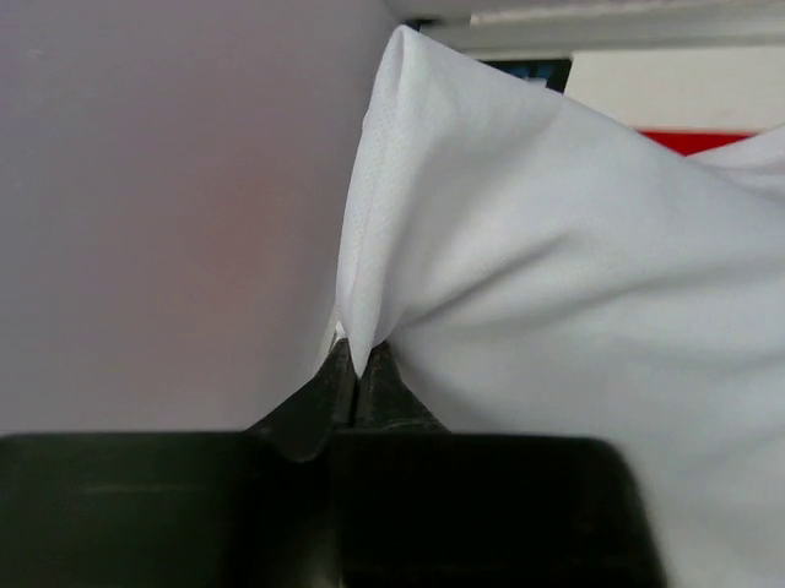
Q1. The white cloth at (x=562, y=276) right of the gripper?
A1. Yes

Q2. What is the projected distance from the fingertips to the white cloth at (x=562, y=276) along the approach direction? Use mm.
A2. 20 mm

